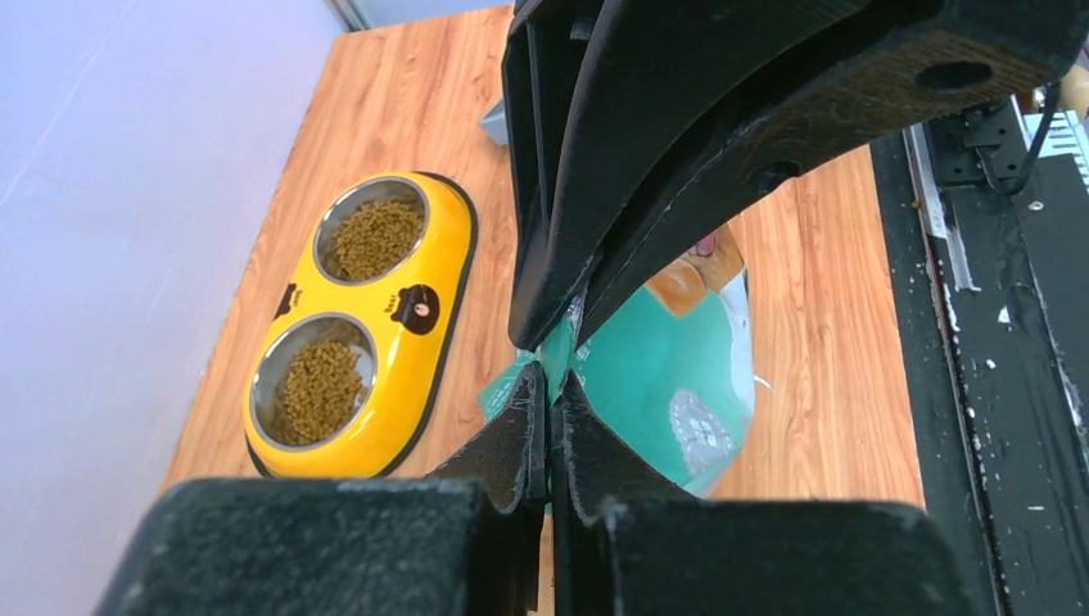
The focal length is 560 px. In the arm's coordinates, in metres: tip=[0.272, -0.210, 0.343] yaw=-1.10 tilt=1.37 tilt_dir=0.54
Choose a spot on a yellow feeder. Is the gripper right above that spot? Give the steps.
Yellow feeder: pixel (387, 315)
Where the gripper would land: (679, 521)
Error right in the image ≈ -0.255 m
Error up in the image ≈ 0.187 m
Image right, in the arm's axes = (cos(yaw), sin(yaw)) = (cos(-1.10), sin(-1.10)) = (0.454, -0.891)
Image up, in the arm's axes = (-sin(yaw), cos(yaw)) = (0.891, 0.454)
Move = error right · image right + error up · image up = -0.255 · (0.454, -0.891) + 0.187 · (0.891, 0.454) = (0.051, 0.312) m
Goal = tip + move = (0.272, -0.210) + (0.051, 0.312) = (0.323, 0.102) m
Length of the move = √(0.051² + 0.312²) = 0.316 m
Lined up (within 0.02 m)? 0.316 ≥ 0.02, so no
